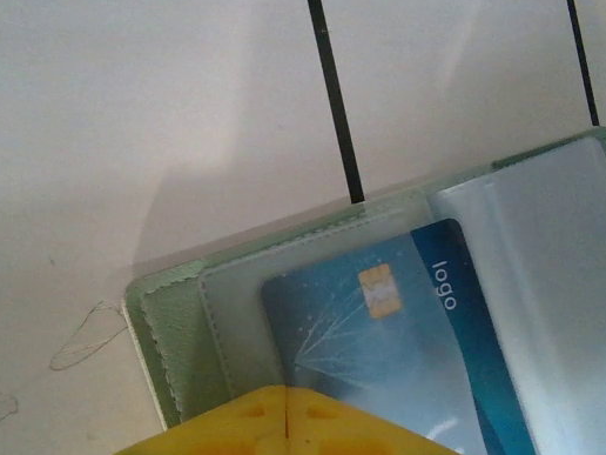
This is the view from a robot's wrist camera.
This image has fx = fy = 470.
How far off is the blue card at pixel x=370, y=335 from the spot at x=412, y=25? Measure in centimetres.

Measured point to point, the spot at x=412, y=25 and the blue card at pixel x=370, y=335 are 8.3 cm apart.

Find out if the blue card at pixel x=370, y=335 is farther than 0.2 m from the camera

No.

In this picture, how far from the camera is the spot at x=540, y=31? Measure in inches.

The range from the camera to the spot at x=540, y=31 is 6.0 in.

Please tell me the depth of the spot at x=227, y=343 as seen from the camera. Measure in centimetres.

The camera sees the spot at x=227, y=343 at a depth of 9.3 cm.

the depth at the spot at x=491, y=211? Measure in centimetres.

From the viewpoint of this photo, the spot at x=491, y=211 is 12.8 cm away.

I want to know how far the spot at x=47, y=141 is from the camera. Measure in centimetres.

The camera sees the spot at x=47, y=141 at a depth of 8.4 cm.

